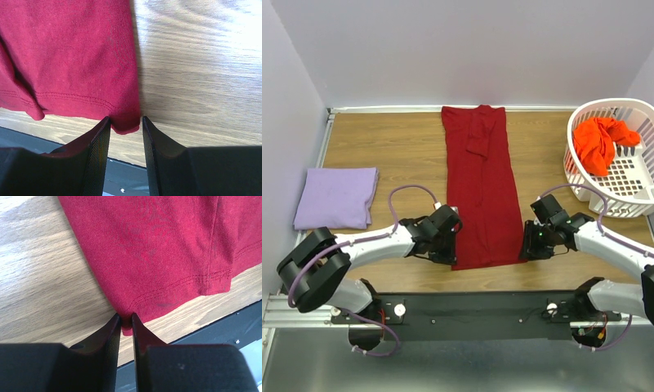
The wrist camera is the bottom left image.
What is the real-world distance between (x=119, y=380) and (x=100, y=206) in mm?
209

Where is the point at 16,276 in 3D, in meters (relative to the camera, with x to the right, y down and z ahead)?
(-0.073, -0.013, 0.100)

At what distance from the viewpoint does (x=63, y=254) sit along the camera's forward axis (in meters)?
0.10

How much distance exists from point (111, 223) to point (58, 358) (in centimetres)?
8.8

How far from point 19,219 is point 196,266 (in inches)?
5.26

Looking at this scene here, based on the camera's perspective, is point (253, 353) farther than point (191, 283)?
Yes

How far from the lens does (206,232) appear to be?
128mm

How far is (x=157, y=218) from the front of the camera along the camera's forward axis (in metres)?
0.11

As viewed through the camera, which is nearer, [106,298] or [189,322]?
[106,298]

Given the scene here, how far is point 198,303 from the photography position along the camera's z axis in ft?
0.62

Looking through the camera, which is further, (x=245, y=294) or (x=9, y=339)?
(x=245, y=294)

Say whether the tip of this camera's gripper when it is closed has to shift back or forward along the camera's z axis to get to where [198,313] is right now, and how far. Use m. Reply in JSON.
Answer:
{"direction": "forward", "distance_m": 0.051}

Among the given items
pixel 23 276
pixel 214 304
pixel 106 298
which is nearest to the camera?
pixel 23 276

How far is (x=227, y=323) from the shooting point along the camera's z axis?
0.804 ft

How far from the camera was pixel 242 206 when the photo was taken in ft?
0.43

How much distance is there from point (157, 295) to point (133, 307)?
0.080 ft

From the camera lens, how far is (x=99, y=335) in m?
0.09

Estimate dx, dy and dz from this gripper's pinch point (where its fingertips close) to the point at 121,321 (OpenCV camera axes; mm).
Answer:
(-3, 4, -8)

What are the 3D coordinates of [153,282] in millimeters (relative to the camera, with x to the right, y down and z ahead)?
(18, -12, 139)

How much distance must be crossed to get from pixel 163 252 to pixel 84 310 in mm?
80

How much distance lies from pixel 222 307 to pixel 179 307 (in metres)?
0.08

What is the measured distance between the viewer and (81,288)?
122mm

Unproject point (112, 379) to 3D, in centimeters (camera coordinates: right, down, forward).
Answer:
(-1.1, 4.8, 9.2)

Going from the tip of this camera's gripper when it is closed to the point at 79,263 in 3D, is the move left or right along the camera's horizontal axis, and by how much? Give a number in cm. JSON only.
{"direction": "left", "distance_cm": 3.0}

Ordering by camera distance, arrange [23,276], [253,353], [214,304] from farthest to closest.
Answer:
[253,353], [214,304], [23,276]

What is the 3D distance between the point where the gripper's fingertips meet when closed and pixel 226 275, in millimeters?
104

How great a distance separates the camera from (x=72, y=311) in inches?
5.10
